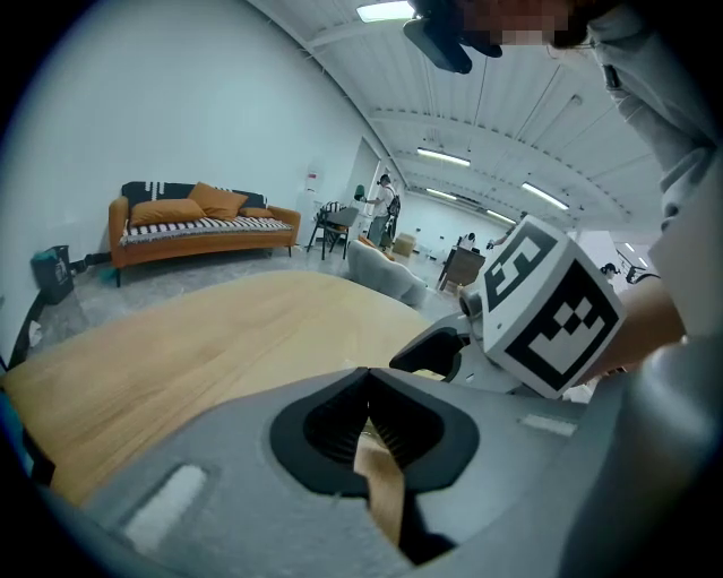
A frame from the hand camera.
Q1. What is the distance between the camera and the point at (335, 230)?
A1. 2.24 m

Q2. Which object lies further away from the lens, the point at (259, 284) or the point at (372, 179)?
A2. The point at (372, 179)

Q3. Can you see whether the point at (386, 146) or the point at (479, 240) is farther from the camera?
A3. The point at (479, 240)

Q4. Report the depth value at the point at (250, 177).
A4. 1.58 m

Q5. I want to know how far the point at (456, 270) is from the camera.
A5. 2.48 m

